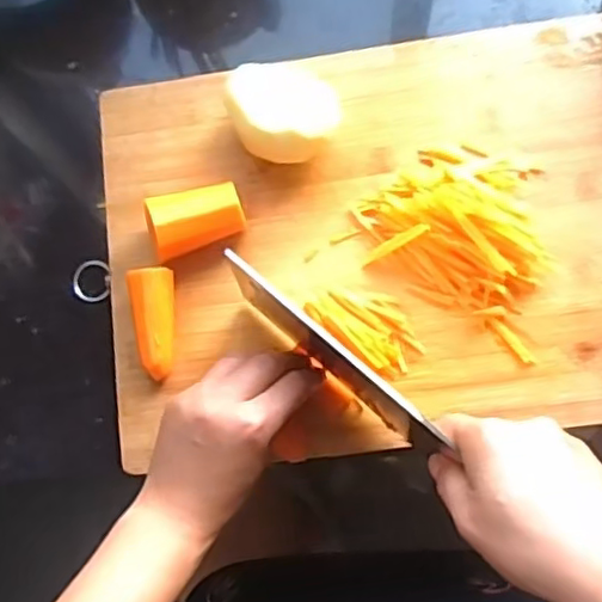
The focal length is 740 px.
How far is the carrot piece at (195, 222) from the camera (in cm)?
48.1
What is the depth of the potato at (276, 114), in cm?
48.2
